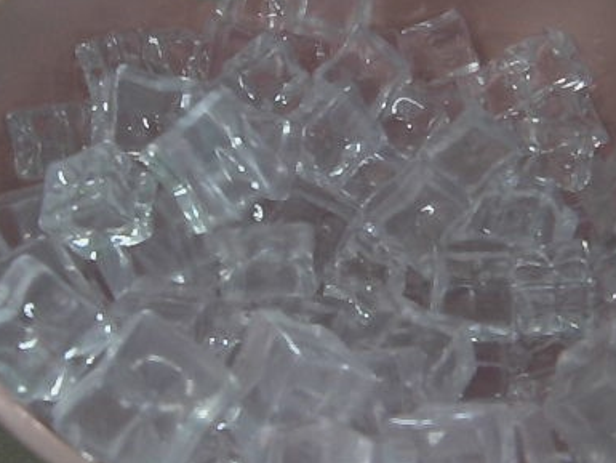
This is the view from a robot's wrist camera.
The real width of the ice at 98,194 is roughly 2.7 cm.
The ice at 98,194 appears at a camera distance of 17.2 cm.
